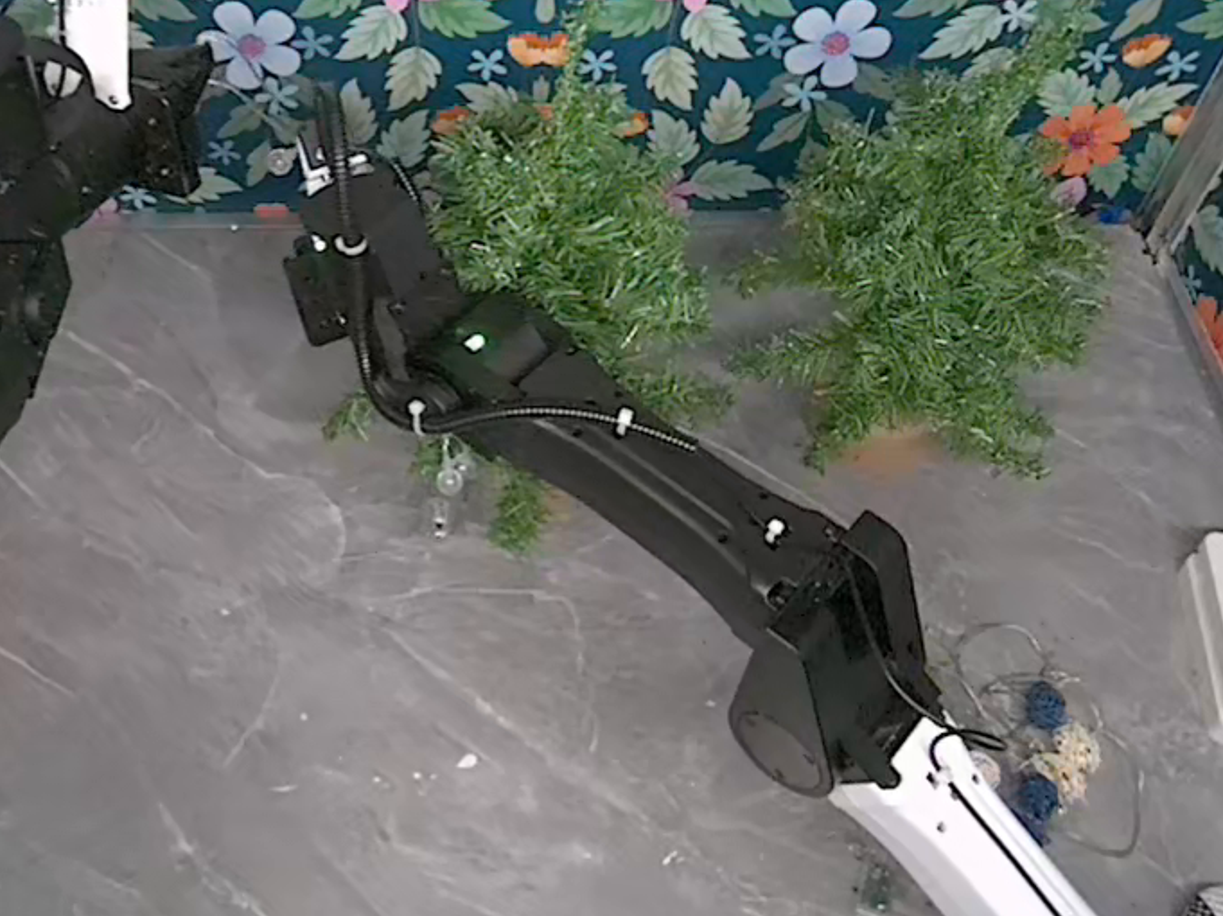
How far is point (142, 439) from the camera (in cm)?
107.7
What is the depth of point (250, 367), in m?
1.122
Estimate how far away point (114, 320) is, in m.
1.164
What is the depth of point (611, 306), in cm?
86.1
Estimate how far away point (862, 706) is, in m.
0.656
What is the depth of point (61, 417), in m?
1.091
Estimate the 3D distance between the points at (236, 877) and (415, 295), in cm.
41.4
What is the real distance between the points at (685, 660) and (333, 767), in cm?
26.2
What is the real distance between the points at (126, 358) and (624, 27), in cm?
50.8
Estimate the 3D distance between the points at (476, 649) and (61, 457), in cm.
37.8
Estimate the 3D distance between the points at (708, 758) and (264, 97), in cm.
66.6
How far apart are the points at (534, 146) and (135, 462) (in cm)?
48.0
